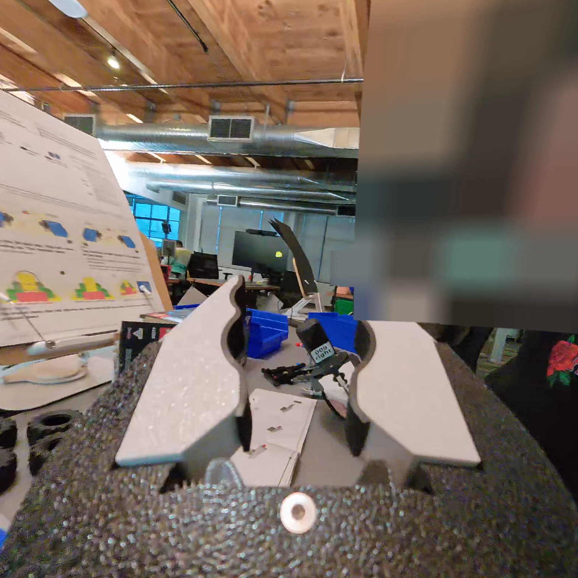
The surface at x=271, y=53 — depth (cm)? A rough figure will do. Somewhere near 365 cm.
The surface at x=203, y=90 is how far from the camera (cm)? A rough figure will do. Around 459 cm.
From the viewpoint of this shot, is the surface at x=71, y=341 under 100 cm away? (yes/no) Yes.
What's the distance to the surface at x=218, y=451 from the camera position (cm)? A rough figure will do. 7 cm from the camera.
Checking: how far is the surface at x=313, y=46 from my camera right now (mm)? The camera is 3434 mm from the surface at x=313, y=46.
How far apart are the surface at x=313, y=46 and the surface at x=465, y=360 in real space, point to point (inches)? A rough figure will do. It's about 144 in.
